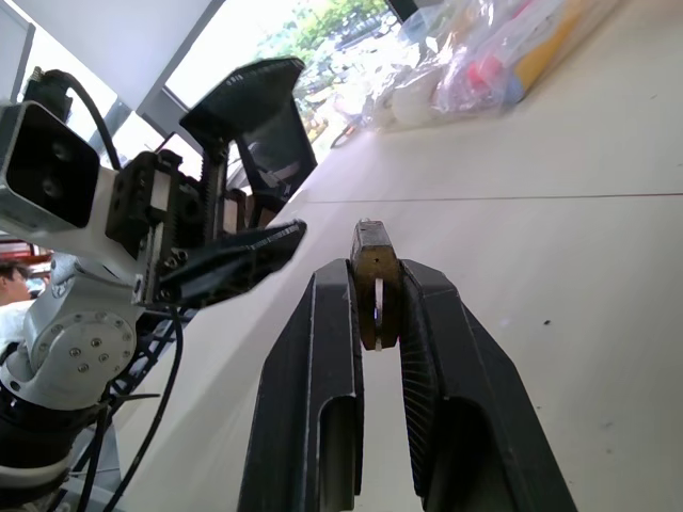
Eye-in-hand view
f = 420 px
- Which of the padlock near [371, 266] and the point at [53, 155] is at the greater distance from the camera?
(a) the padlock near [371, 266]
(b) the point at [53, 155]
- b
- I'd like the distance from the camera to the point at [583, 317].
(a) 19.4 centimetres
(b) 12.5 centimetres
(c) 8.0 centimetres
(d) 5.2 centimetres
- a
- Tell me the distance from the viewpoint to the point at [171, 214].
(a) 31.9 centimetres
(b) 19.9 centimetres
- b
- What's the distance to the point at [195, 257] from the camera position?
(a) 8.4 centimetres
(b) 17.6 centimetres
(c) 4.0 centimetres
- b
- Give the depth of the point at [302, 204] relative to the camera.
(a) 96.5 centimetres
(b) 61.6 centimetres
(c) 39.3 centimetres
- b
